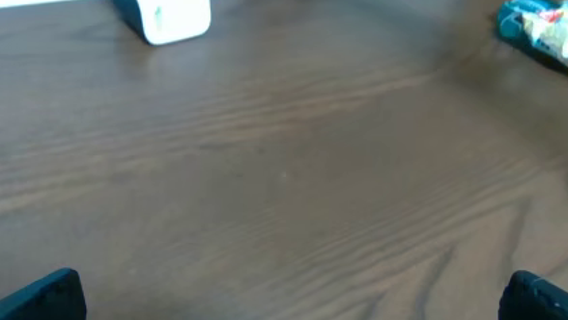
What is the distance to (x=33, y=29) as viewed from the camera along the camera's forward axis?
0.502 m

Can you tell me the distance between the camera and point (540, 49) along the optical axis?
0.597m

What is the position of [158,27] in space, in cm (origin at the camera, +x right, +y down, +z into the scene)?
(-14.4, -15.1, 49.6)

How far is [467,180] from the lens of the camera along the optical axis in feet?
1.350

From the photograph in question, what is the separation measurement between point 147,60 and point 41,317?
0.438 meters

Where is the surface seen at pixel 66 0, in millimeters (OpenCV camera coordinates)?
(-285, -209, 564)

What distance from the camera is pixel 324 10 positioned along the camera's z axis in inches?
25.76

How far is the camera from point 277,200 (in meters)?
0.359

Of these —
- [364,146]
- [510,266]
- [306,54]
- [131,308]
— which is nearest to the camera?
[131,308]

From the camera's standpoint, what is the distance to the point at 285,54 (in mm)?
538

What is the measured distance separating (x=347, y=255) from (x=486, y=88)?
0.343m

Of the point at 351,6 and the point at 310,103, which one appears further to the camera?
the point at 351,6

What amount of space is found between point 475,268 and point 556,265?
73 millimetres

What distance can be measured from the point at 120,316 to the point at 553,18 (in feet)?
2.203

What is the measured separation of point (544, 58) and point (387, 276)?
1.669 feet

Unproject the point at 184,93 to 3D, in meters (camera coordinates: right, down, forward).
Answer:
(-0.102, -0.068, 0.449)

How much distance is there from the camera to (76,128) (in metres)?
0.387

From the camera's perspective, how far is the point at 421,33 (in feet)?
2.116

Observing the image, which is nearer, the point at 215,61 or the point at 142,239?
the point at 142,239

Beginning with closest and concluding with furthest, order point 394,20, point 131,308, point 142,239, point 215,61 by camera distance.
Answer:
1. point 131,308
2. point 142,239
3. point 215,61
4. point 394,20

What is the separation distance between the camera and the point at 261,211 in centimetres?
34.8

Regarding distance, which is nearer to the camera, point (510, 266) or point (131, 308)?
point (131, 308)

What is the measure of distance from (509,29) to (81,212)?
652mm
